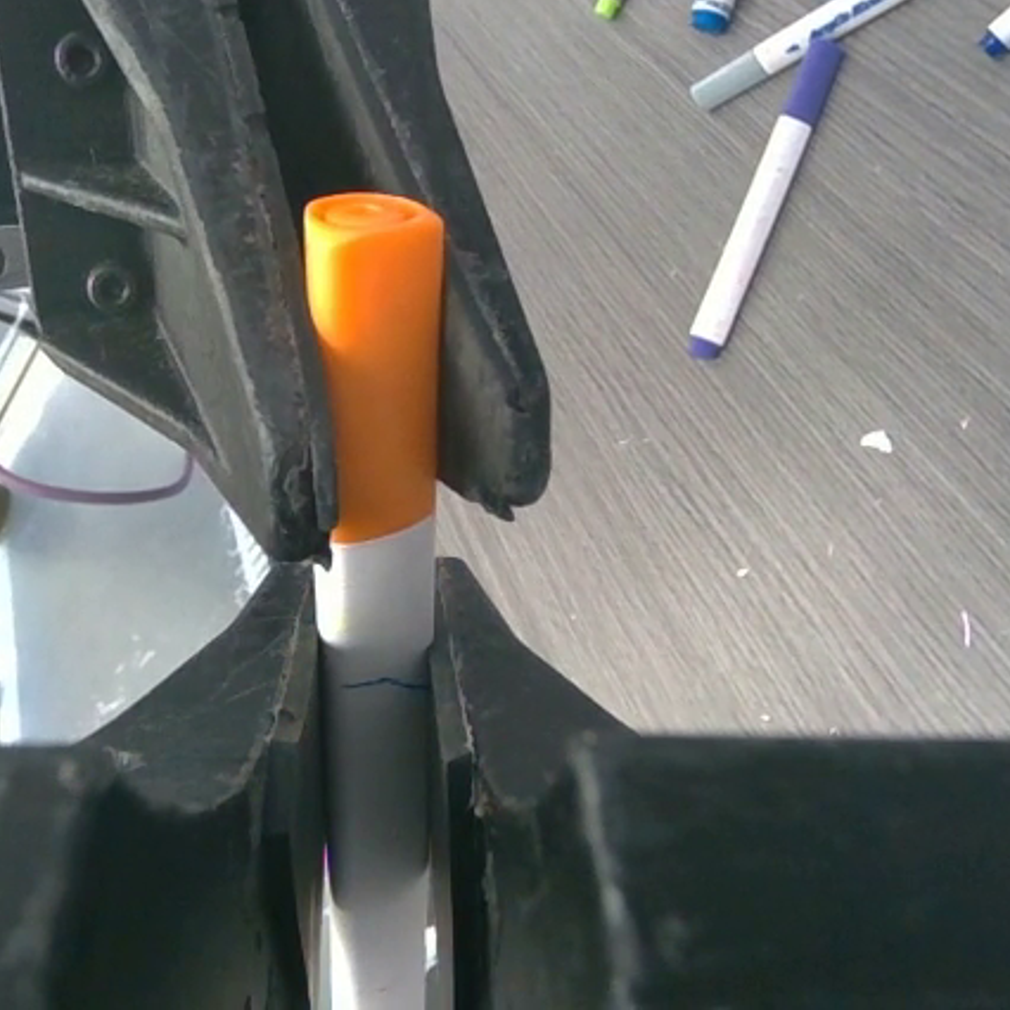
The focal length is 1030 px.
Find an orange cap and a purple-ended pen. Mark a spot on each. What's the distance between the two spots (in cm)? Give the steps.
Orange cap: pixel (373, 238), depth ≈ 8.9 cm
Purple-ended pen: pixel (793, 131), depth ≈ 37.1 cm
Difference in the image plane ≈ 17.5 cm
Depth difference = 37.1 - 8.9 = 28.2 cm
Straight-line distance = √(difference in the image plane² + depth difference²) = √(17.5² + 28.2²) = 33.2 cm
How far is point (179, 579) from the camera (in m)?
0.681
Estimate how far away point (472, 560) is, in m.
0.466
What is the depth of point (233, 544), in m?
0.635
